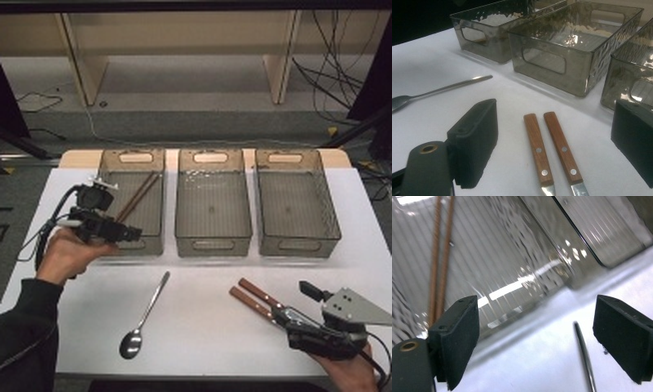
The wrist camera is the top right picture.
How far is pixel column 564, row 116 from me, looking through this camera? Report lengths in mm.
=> Pixel column 564, row 116 sits about 242 mm away.
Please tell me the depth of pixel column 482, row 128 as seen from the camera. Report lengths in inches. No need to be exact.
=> Somewhere near 3 in.
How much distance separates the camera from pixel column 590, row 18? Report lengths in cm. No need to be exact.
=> The depth is 44 cm.
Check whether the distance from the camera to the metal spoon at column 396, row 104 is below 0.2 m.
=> No
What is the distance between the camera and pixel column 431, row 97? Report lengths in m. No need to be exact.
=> Roughly 0.30 m from the viewpoint.
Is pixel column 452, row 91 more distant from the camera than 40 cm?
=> No
